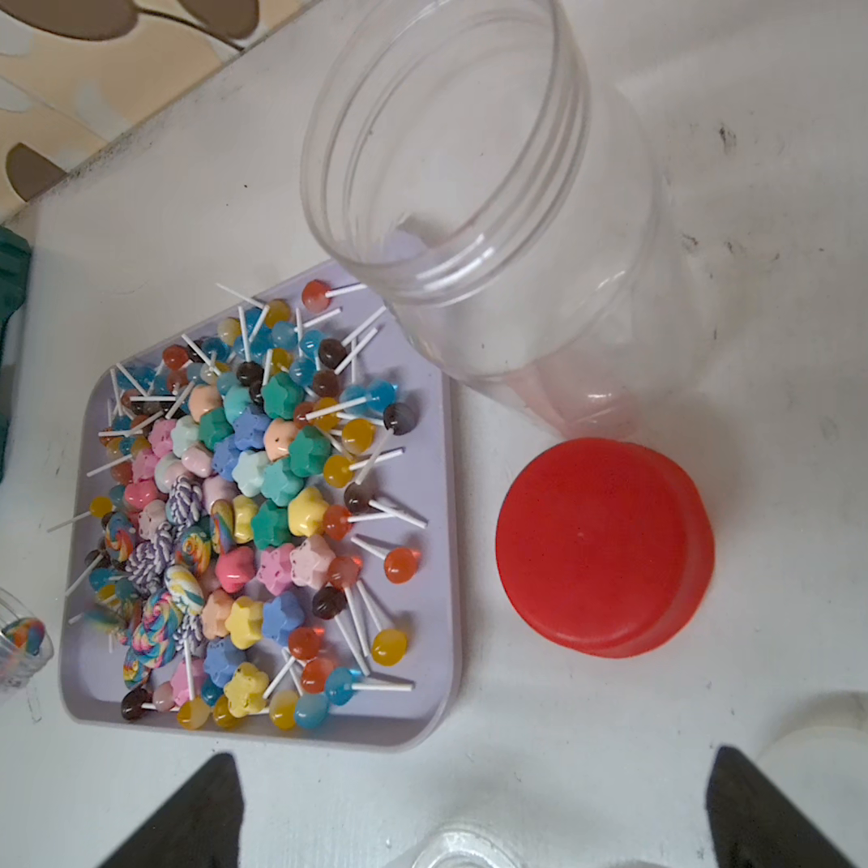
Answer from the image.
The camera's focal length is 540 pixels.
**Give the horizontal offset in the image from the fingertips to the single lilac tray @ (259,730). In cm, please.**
The arm's lateral step to align the jaws with the single lilac tray @ (259,730) is 9.7 cm to the left.

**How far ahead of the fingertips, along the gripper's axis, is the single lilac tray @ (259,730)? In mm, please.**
Looking down the gripper's axis, the fingertips are behind the single lilac tray @ (259,730) by 118 mm.

